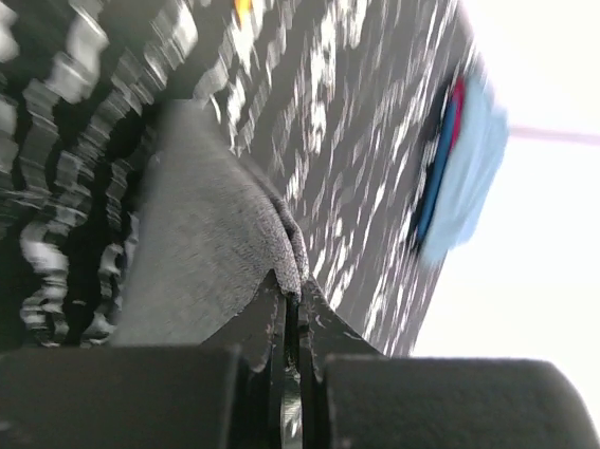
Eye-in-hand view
more distant: the point at (x=456, y=216) or the point at (x=85, y=55): The point at (x=456, y=216)
the point at (x=115, y=275) vs the point at (x=578, y=431) closest: The point at (x=578, y=431)
farther from viewpoint the point at (x=540, y=234) vs the point at (x=478, y=111): The point at (x=540, y=234)
camera depth of the point at (x=560, y=312): 80.0 cm
straight-line distance the point at (x=85, y=55) to the point at (x=560, y=312): 88.8 cm
Euclidean the point at (x=478, y=111)–the point at (x=578, y=431): 77.5 cm
